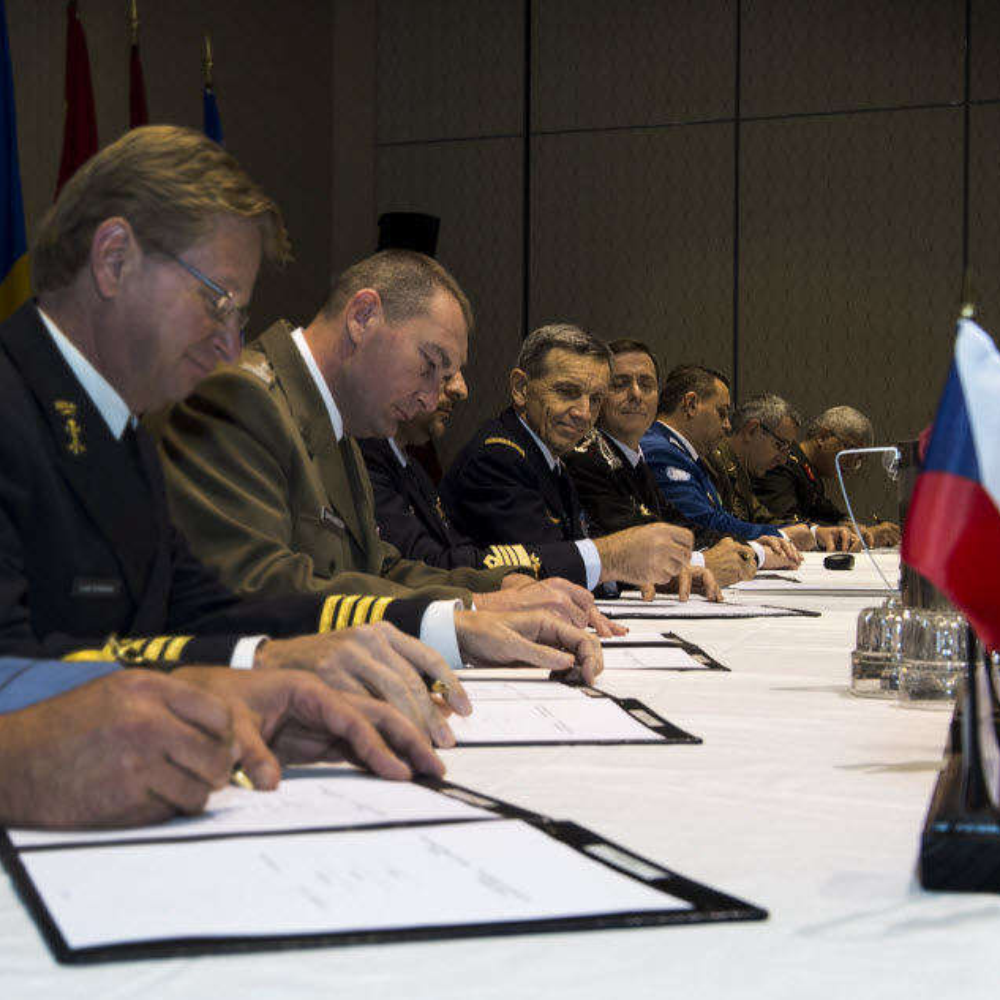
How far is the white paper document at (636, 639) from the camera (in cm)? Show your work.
Opposite edges: (599, 640), (679, 636)
True size ≈ 13.5 cm
Size in the image = √((679 − 599)² + (640 − 636)²) = 80 px
Focal length ≈ 1500 px
Depth = focal length × true size / size in the image = 1500 × 13.5 / 80 = 253.1 cm
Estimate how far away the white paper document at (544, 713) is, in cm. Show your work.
Opposite edges: (449, 722), (660, 722)
True size ≈ 23.0 cm
Size in the image = 660 − 449 = 211 px
Depth = focal length × true size / size in the image = 1500 × 23.0 / 211 = 163.5 cm
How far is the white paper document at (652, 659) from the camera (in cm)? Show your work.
Opposite edges: (603, 657), (711, 658)
True size ≈ 16.1 cm
Size in the image = √((711 − 603)² + (658 − 657)²) = 108 px
Depth = focal length × true size / size in the image = 1500 × 16.1 / 108 = 223.6 cm
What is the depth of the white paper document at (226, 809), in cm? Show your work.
Opposite edges: (4, 833), (484, 803)
True size ≈ 36.8 cm
Size in the image = √((484 − 4)² + (833 − 803)²) = 481 px
Depth = focal length × true size / size in the image = 1500 × 36.8 / 481 = 114.8 cm
